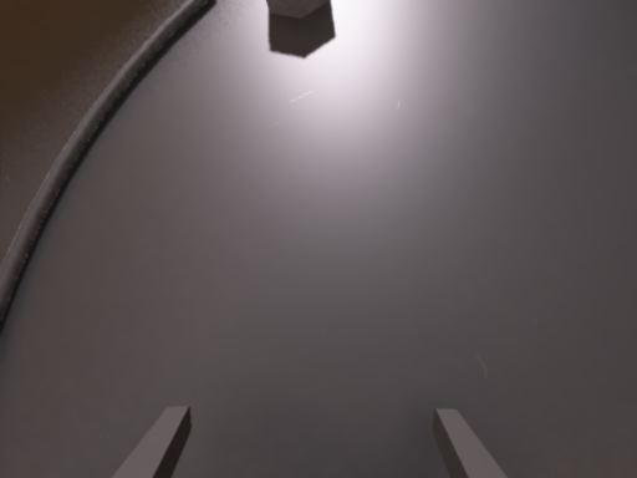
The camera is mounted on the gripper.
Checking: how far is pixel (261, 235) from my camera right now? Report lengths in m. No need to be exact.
0.14 metres
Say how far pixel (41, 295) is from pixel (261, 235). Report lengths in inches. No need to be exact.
4 inches
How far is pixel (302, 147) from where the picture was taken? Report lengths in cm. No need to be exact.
16 centimetres
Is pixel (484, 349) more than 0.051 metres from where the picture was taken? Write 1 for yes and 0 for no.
1
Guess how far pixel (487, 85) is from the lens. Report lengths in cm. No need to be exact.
16 centimetres
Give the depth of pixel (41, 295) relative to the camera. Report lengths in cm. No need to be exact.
15 centimetres
